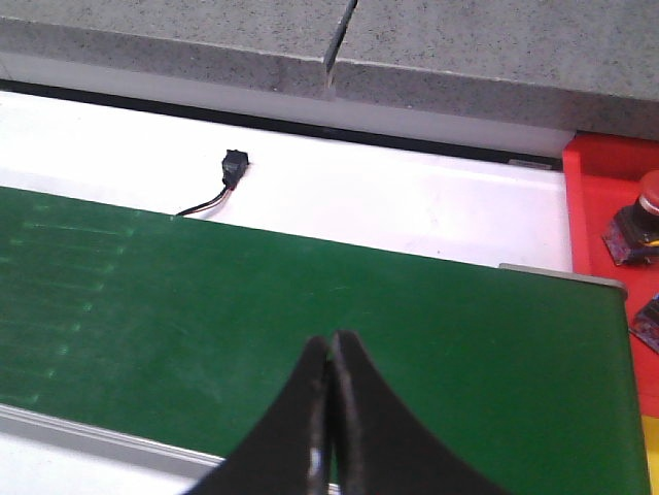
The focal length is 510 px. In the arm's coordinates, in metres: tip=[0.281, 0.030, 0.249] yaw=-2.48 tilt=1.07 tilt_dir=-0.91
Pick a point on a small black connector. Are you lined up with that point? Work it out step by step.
Small black connector: at (237, 160)
Going straight down, the gripper lands: below the picture
Offset right in the picture: about -0.088 m
Offset up in the picture: about 0.310 m
Picture right, in the arm's axes = (cos(yaw), sin(yaw)) = (cos(-2.48), sin(-2.48)) = (-0.789, -0.614)
Picture up, in the arm's axes = (-sin(yaw), cos(yaw)) = (0.614, -0.789)
Move = offset right * picture right + offset up * picture up = -0.088 * (-0.789, -0.614) + 0.310 * (0.614, -0.789) = (0.260, -0.191) m
Goal = tip + move = (0.281, 0.030) + (0.260, -0.191) = (0.541, -0.161) m
Length of the move = sqrt(0.260^2 + (-0.191)^2) = 0.323 m
Lined up (within 0.02 m)? 0.323 >= 0.02, so no
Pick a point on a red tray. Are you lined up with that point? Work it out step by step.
Red tray: at (604, 165)
Going straight down, the gripper lands: below the picture
Offset right in the picture: about 0.242 m
Offset up in the picture: about 0.289 m
Picture right, in the arm's axes = (cos(yaw), sin(yaw)) = (cos(-2.48), sin(-2.48)) = (-0.789, -0.614)
Picture up, in the arm's axes = (-sin(yaw), cos(yaw)) = (0.614, -0.789)
Move = offset right * picture right + offset up * picture up = 0.242 * (-0.789, -0.614) + 0.289 * (0.614, -0.789) = (-0.013, -0.377) m
Goal = tip + move = (0.281, 0.030) + (-0.013, -0.377) = (0.268, -0.347) m
Length of the move = sqrt((-0.013)^2 + (-0.377)^2) = 0.377 m
Lined up (within 0.02 m)? 0.377 >= 0.02, so no
